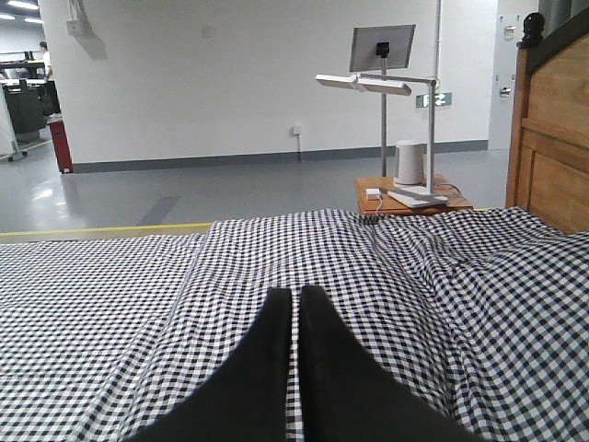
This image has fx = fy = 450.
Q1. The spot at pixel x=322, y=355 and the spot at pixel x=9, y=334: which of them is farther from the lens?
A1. the spot at pixel x=9, y=334

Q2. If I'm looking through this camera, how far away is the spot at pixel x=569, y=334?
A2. 27.0 inches

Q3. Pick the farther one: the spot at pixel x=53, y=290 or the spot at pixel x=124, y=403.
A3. the spot at pixel x=53, y=290

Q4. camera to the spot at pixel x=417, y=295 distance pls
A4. 37.8 inches

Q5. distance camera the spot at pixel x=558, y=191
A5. 49.0 inches

